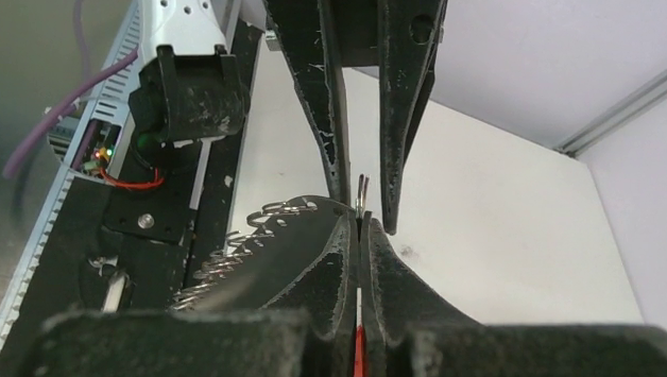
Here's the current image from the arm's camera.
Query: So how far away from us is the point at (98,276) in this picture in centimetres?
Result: 40.9 cm.
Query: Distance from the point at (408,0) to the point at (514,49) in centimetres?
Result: 69.6 cm.
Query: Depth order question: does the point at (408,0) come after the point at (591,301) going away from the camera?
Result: No.
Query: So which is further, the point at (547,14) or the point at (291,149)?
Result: The point at (547,14).
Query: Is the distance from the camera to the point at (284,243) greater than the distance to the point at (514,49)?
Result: No.
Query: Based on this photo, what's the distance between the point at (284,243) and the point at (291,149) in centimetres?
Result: 41.8 cm.
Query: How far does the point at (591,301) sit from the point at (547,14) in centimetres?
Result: 45.8 cm.
